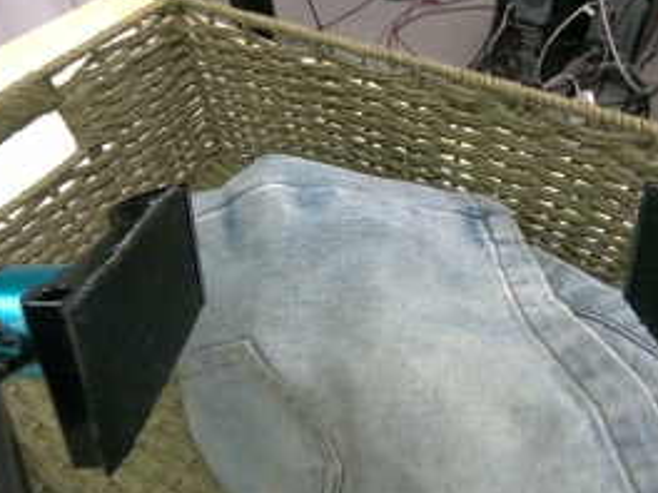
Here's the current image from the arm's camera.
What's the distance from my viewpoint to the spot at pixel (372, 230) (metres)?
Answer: 0.204 metres
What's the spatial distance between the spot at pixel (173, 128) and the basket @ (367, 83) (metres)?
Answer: 0.144 metres
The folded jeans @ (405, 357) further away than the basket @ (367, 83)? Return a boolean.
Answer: False
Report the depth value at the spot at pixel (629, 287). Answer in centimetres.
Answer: 10.4 centimetres
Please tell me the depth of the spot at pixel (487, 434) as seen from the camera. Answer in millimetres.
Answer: 158 millimetres
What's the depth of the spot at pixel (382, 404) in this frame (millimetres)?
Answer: 165 millimetres
